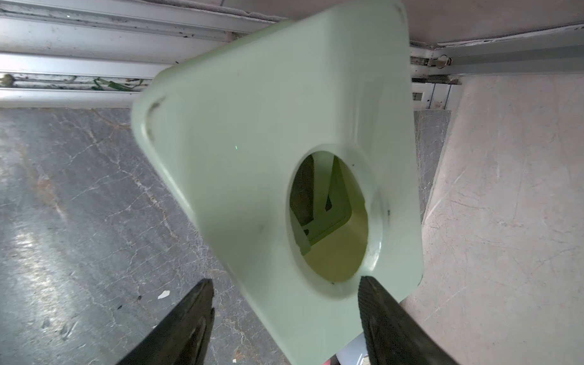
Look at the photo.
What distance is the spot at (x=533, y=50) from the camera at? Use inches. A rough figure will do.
About 8 inches.
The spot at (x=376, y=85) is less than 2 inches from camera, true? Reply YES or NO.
NO.
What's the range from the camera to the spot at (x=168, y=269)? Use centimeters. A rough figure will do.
It's 18 centimeters away.
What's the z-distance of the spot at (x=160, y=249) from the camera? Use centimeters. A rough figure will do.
I'd estimate 17 centimeters.
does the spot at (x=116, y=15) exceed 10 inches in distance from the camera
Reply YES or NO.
NO.
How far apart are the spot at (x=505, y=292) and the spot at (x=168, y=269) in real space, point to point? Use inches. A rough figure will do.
15 inches
